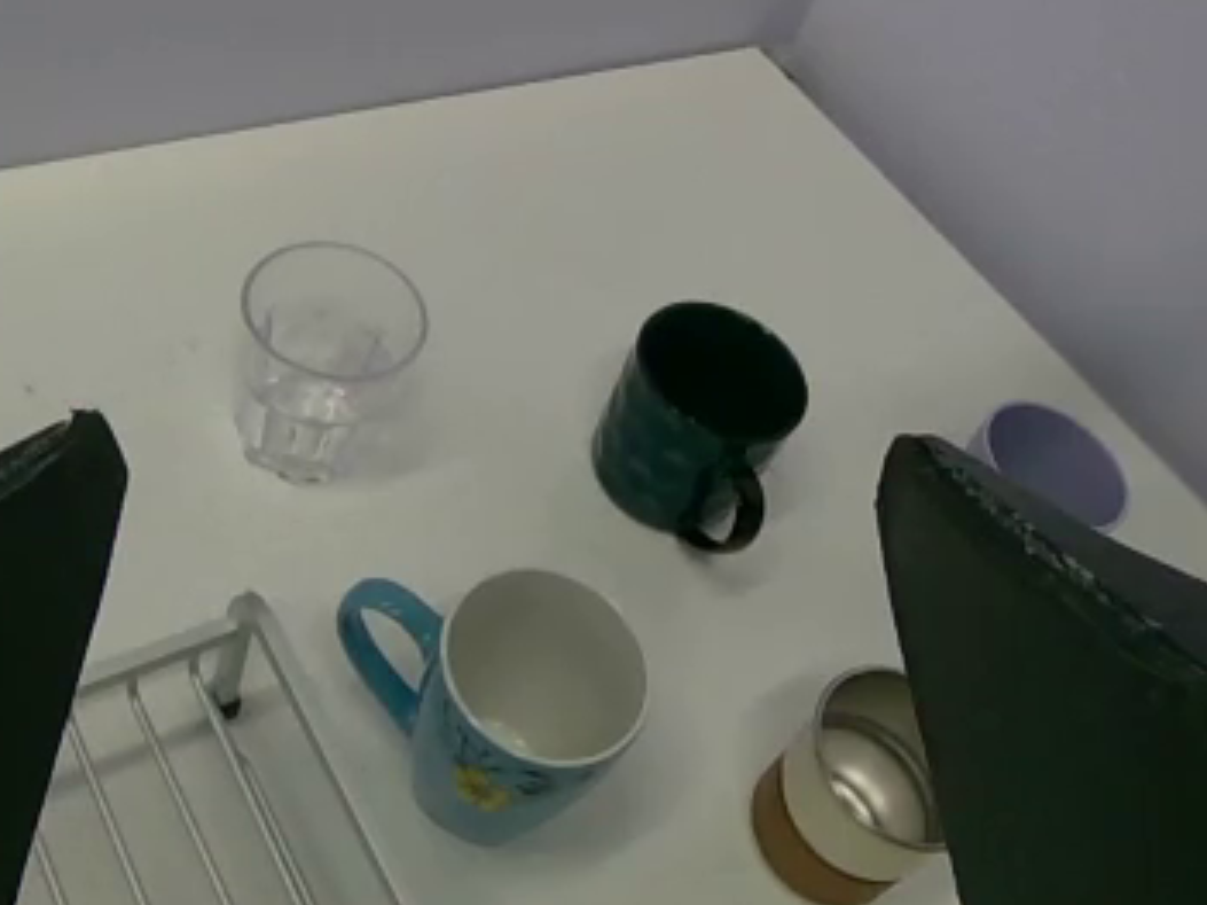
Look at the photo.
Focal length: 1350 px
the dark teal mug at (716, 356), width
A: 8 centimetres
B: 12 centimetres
A
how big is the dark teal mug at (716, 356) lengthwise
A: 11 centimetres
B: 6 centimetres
A
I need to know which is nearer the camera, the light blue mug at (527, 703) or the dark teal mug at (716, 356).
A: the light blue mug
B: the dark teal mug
A
